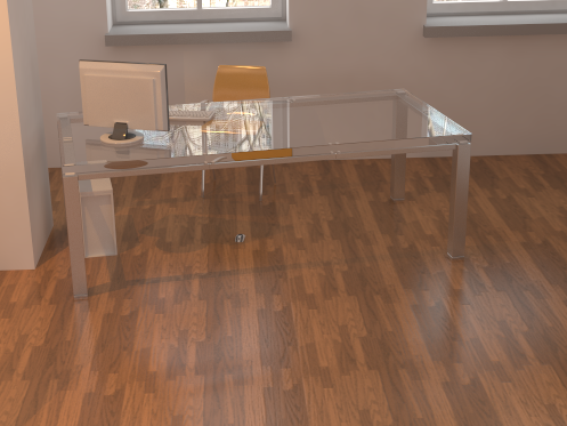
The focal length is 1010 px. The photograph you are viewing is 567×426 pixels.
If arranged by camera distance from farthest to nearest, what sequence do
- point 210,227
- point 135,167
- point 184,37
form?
point 184,37 > point 210,227 > point 135,167

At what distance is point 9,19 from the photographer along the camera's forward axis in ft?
17.4

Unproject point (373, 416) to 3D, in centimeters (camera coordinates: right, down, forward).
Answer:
(38, 86, 431)

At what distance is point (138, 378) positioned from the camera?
15.1ft

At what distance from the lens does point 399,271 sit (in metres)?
5.73

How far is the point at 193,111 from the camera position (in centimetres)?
605

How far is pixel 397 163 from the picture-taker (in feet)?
22.0

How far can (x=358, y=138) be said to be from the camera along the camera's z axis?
219 inches

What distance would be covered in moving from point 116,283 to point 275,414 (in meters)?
1.62

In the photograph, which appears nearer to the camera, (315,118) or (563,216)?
(315,118)

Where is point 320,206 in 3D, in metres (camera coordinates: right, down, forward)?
(0.24, -0.05, 6.74)

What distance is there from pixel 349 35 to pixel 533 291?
8.80 ft

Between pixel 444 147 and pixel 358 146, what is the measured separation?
504 millimetres

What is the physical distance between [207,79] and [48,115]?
121cm

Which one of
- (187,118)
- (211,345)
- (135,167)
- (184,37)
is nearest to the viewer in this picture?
(211,345)

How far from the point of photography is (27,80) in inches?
226

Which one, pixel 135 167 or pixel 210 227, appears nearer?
pixel 135 167

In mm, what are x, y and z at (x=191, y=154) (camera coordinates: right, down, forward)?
(-488, -307, 5321)

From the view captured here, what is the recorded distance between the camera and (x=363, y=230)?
6.33 meters

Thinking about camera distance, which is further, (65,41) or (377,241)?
(65,41)

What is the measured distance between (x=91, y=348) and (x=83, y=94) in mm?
1523

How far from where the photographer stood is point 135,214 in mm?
6623

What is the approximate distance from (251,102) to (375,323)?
1872mm
